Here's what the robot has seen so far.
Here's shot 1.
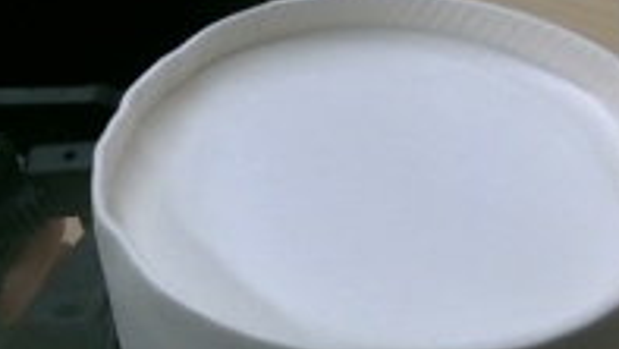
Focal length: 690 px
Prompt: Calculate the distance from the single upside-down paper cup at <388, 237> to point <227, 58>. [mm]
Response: 34

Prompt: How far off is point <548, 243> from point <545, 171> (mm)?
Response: 10

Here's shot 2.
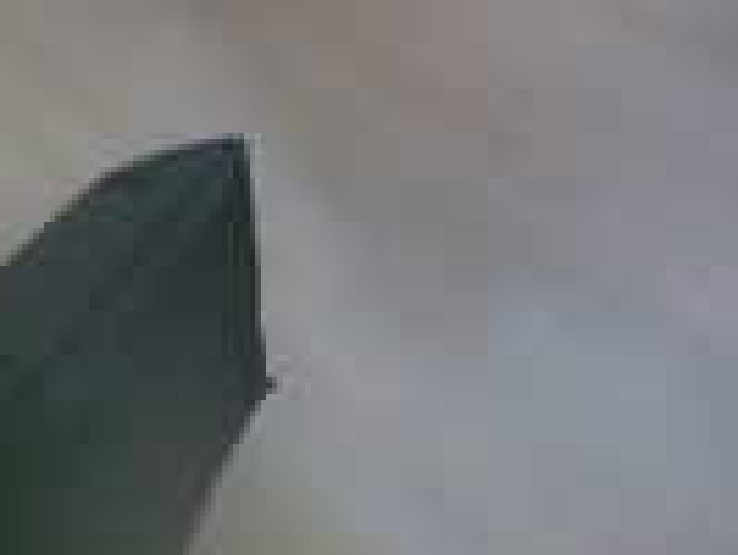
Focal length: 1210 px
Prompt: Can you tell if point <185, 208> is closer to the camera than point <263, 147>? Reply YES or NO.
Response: YES

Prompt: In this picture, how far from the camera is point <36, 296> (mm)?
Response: 79

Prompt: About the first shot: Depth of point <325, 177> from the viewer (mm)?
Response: 71

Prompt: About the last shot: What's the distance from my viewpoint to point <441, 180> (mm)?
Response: 181

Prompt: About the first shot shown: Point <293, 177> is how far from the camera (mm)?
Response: 71

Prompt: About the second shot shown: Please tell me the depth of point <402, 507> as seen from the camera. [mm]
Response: 160

